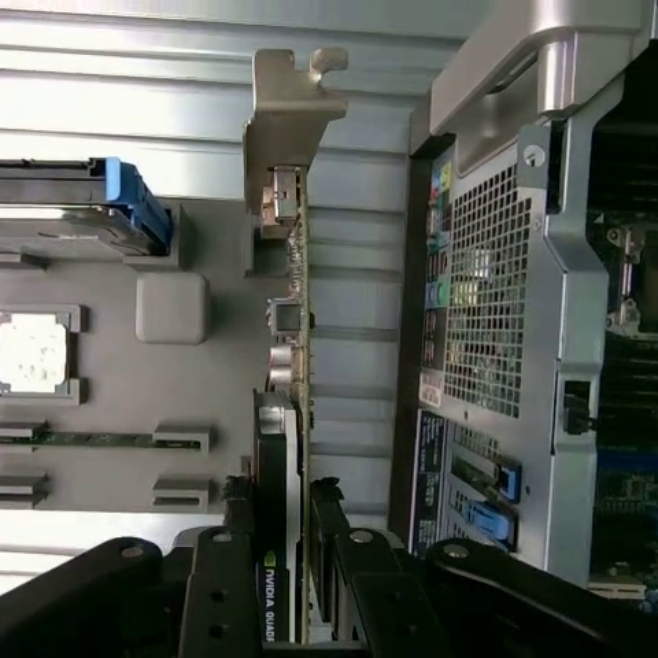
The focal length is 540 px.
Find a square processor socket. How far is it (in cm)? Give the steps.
Location: (34, 336)
Edges: (39, 309), (39, 402)
Apparent size = 402 - 309 = 93 px
Real size ~ 6.0 cm
Depth = focal length * real size / apparent size = 540 * 6.0 / 93 = 34.8 cm
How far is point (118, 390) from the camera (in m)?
0.359
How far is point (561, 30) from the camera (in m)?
0.196
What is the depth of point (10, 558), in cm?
36.7
